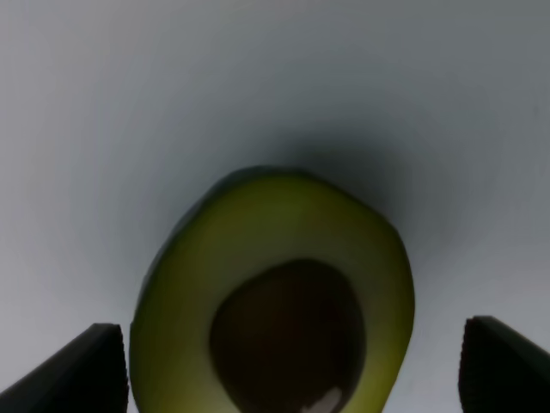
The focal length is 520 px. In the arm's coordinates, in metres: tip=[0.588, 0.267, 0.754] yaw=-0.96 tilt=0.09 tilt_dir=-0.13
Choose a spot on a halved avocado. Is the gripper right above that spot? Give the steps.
Halved avocado: pixel (275, 301)
Going straight down, the gripper lands at: (294, 337)
Offset right in the picture ~ -0.005 m
Offset up in the picture ~ 0.018 m
Picture right, in the arm's axes = (cos(yaw), sin(yaw)) = (cos(-0.96), sin(-0.96)) = (0.574, -0.819)
Picture up, in the arm's axes = (-sin(yaw), cos(yaw)) = (0.819, 0.574)
Move = offset right * picture right + offset up * picture up = -0.005 * (0.574, -0.819) + 0.018 * (0.819, 0.574) = (0.012, 0.014) m
Target = tip + move = (0.588, 0.267) + (0.012, 0.014) = (0.600, 0.281) m
Length of the move = sqrt(0.012**2 + 0.014**2) = 0.018 m
Lined up (within 0.02 m)? 0.018 < 0.02, so yes
